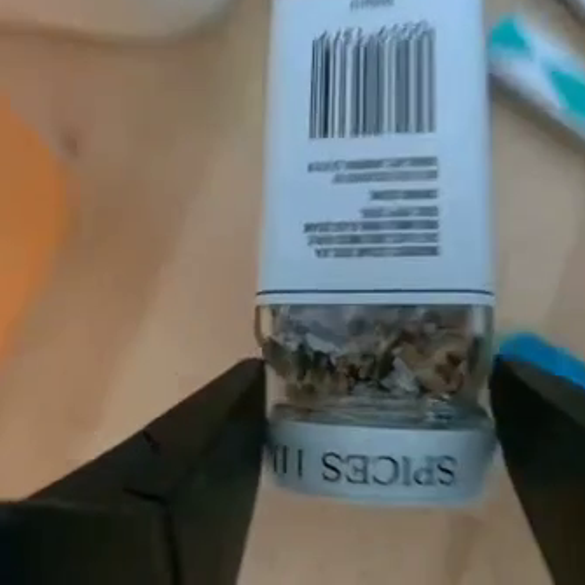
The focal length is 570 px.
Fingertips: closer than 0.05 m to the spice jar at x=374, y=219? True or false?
true
